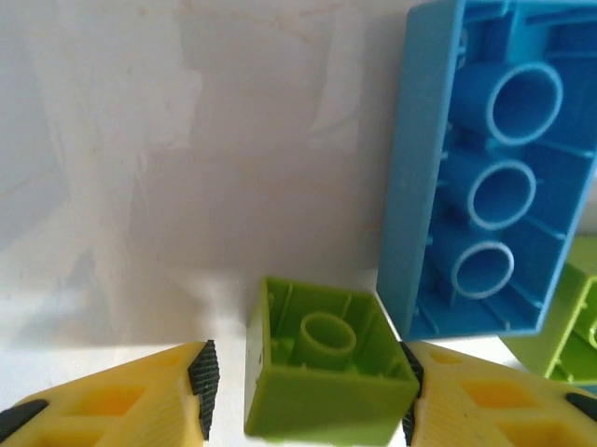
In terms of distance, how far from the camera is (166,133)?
0.249 feet

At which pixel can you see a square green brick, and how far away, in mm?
[326, 373], 69 mm

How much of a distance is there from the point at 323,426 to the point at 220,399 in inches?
1.84

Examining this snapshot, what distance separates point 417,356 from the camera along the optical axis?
0.080m

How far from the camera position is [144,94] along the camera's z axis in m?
0.072

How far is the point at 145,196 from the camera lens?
0.265 ft

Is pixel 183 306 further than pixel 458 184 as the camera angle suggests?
Yes

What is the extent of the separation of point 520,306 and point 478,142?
1.51 inches

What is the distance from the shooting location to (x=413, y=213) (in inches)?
2.76

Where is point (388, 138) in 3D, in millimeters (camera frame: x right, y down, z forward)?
(20, -19, 82)

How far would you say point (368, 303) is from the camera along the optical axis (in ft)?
0.311

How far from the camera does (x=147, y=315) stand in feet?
0.308

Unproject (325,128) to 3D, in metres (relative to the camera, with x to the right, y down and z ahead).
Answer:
(0.006, -0.021, 0.079)

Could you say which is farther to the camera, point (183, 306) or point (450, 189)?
point (183, 306)

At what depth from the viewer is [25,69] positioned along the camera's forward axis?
68 mm

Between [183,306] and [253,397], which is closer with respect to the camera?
[253,397]

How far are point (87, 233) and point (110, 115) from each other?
0.028m

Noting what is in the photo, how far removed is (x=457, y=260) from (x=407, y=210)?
1.4 cm
